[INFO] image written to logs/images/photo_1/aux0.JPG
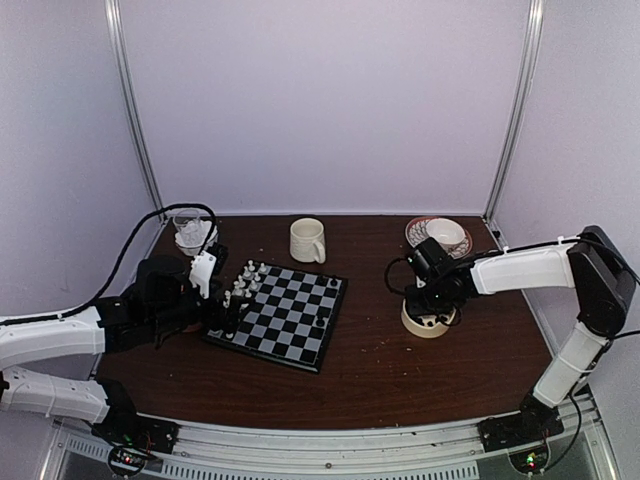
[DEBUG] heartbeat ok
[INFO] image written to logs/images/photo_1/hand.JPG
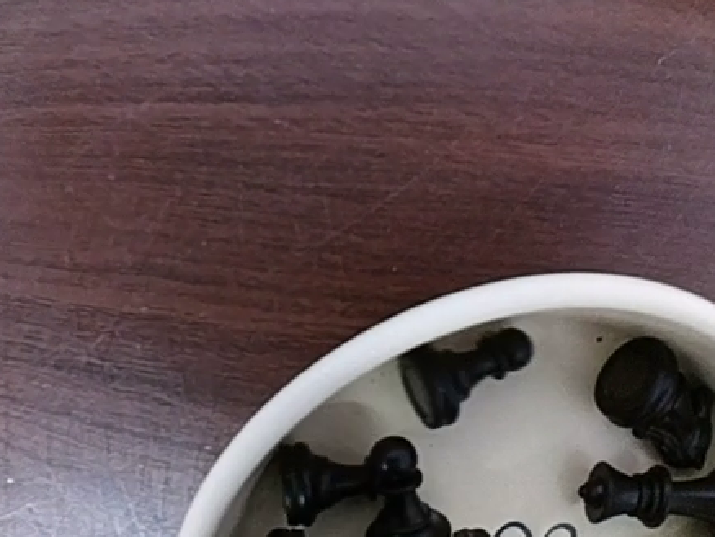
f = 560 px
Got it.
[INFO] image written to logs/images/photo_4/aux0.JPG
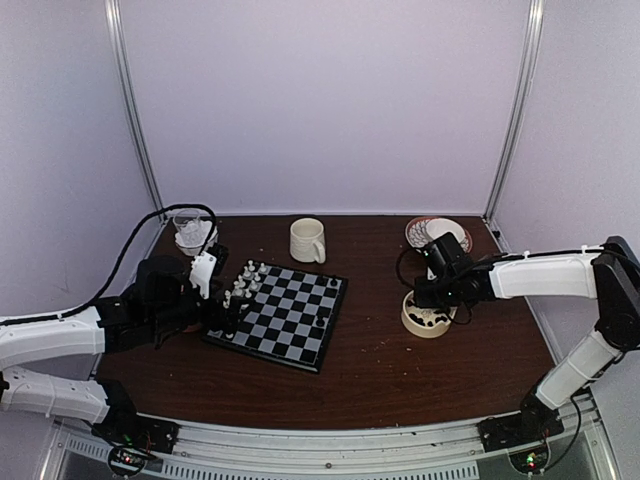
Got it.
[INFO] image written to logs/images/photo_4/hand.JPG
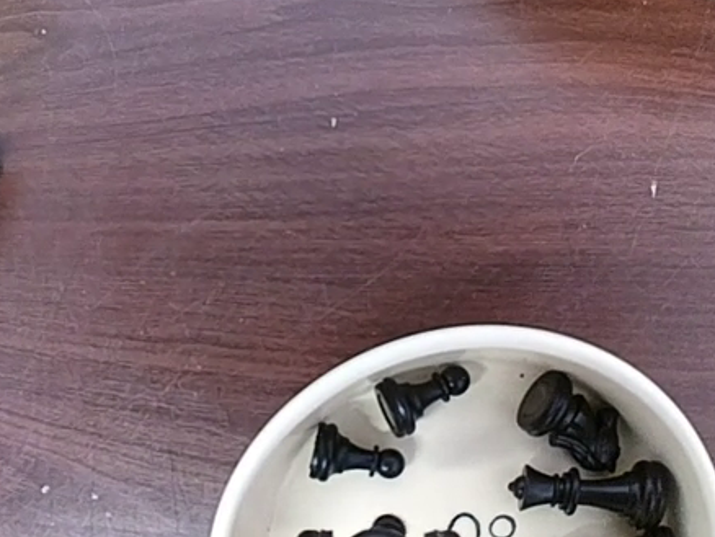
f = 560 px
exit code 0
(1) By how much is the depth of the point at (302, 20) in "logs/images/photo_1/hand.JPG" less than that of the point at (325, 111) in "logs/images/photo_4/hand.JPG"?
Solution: 5.9 centimeters
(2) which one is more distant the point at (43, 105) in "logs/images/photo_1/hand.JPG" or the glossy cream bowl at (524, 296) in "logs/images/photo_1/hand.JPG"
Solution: the point at (43, 105) in "logs/images/photo_1/hand.JPG"
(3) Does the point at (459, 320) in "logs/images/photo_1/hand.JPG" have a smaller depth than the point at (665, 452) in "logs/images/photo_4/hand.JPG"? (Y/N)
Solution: Y
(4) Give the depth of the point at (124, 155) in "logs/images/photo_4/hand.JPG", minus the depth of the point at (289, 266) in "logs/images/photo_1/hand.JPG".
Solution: 7.0 centimeters
